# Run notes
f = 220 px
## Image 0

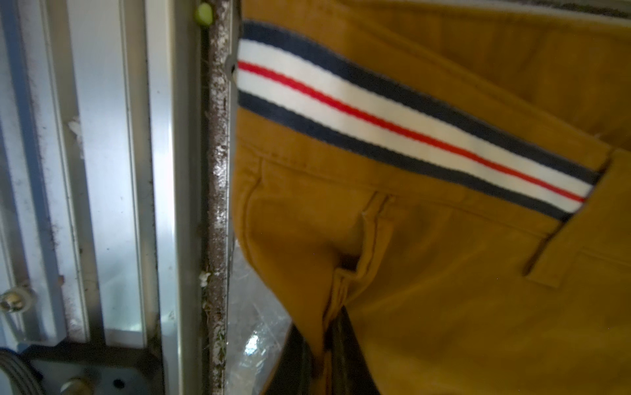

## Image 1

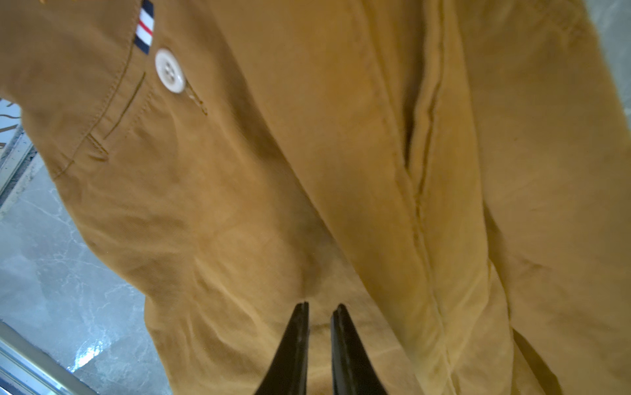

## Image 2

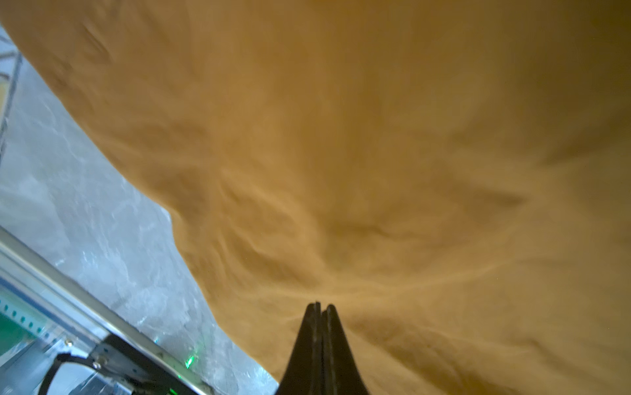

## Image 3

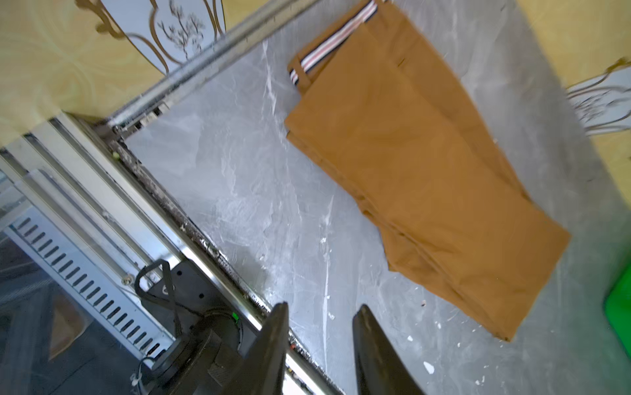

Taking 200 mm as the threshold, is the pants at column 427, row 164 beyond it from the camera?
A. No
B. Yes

B

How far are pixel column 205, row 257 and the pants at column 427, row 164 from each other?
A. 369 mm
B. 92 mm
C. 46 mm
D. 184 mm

A

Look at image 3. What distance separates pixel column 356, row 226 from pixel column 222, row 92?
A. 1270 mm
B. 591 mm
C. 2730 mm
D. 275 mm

D

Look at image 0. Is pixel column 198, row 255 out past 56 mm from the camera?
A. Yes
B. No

A

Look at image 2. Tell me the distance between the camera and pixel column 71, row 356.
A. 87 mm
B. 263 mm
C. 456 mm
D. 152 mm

B

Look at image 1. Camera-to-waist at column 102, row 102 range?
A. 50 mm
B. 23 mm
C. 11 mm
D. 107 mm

D

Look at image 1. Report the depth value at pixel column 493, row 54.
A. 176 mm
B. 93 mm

B

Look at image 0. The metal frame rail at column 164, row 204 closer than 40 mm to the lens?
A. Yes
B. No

B

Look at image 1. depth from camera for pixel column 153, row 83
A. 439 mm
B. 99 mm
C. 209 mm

B

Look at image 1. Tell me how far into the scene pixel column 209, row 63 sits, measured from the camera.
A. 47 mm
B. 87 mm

B

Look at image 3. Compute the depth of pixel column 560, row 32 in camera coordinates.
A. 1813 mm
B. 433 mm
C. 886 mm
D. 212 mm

B

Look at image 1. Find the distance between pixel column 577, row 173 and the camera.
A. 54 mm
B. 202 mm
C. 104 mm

C

